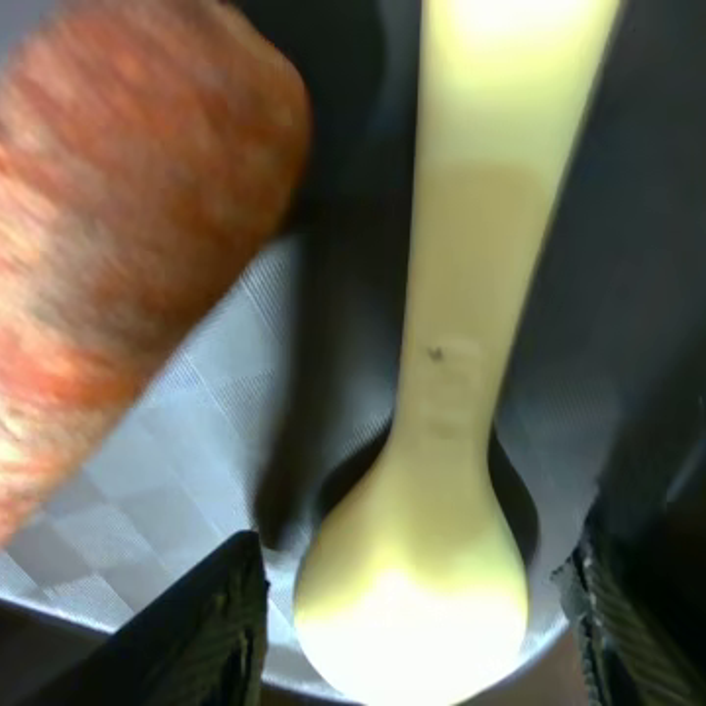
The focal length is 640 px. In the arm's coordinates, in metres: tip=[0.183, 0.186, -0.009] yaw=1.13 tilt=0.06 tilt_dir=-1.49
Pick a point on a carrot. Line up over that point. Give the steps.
Carrot: pixel (95, 222)
Going straight down, the gripper lands at: (408, 583)
Error right in the picture ≈ -0.024 m
Error up in the picture ≈ 0.060 m
Picture right, in the arm's axes = (cos(yaw), sin(yaw)) = (cos(1.13), sin(1.13)) = (0.427, 0.904)
Picture up, in the arm's axes = (-sin(yaw), cos(yaw)) = (-0.904, 0.427)
Move = error right × picture right + error up × picture up = -0.024 × (0.427, 0.904) + 0.060 × (-0.904, 0.427) = (-0.064, 0.004) m
Goal = tip + move = (0.183, 0.186) + (-0.064, 0.004) = (0.119, 0.190) m
Length of the move = √((-0.064)² + 0.004²) = 0.064 m
Lined up before moving (within 0.02 m)? 0.064 ≥ 0.02, so no
